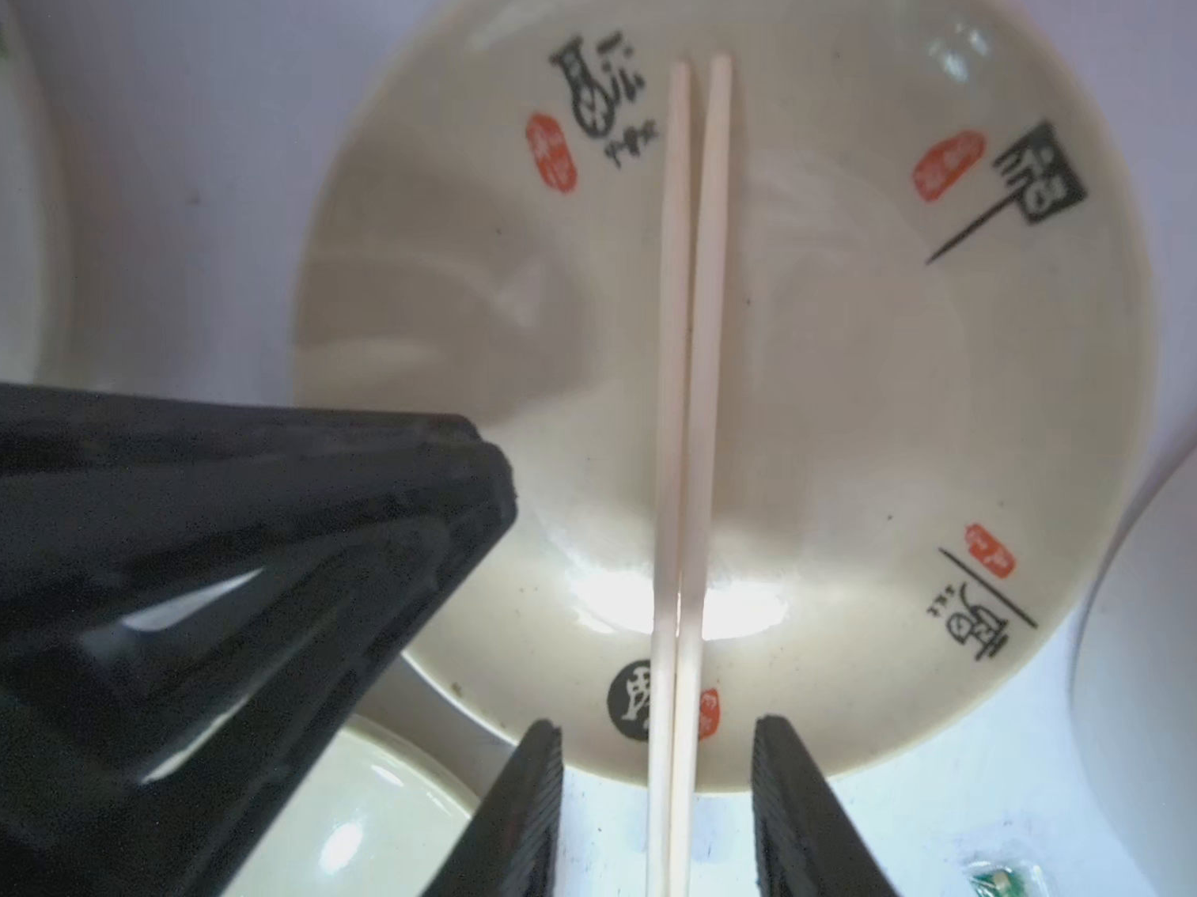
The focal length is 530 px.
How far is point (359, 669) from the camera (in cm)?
8.0
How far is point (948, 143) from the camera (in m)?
0.087
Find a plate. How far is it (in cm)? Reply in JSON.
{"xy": [982, 399], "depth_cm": 10.1}
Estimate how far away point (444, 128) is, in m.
0.091
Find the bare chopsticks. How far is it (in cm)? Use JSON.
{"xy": [679, 318], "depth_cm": 9.4}
